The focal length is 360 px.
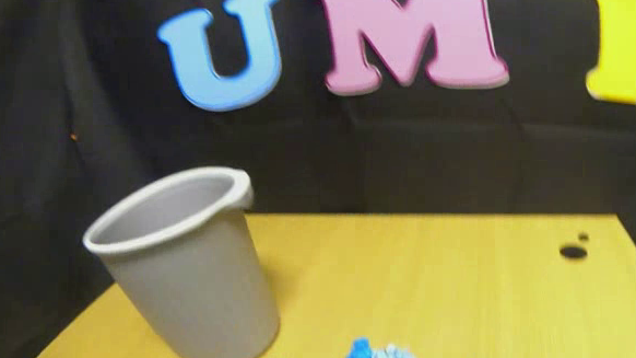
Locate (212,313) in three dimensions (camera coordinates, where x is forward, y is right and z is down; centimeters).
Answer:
(32.7, -11.4, 15.0)

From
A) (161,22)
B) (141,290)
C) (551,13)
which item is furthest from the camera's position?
(161,22)

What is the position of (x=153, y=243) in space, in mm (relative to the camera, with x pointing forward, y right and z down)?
(276, -144, 56)

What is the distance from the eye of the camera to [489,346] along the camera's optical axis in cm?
31.8

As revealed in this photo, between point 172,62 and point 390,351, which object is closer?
point 390,351

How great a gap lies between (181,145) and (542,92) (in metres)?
0.767

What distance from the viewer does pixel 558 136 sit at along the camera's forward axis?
542mm

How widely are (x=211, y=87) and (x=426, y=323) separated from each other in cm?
66.5

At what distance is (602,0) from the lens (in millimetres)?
389

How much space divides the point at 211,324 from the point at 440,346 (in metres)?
0.257

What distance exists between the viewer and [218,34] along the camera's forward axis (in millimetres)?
680

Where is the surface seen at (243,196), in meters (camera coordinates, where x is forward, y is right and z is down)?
(0.341, -0.074, 0.018)

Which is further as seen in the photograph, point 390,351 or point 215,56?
point 215,56

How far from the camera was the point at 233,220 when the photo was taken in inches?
13.54

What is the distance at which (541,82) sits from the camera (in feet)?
1.687

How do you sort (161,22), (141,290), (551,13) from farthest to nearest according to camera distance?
(161,22), (551,13), (141,290)

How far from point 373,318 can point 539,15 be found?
2.013 feet

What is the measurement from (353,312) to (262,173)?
17.85 inches

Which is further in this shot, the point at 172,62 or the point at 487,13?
the point at 172,62

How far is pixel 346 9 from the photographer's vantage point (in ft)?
1.889

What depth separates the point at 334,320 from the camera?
0.422 m

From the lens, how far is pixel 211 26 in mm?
673

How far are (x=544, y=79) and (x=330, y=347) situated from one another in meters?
0.597
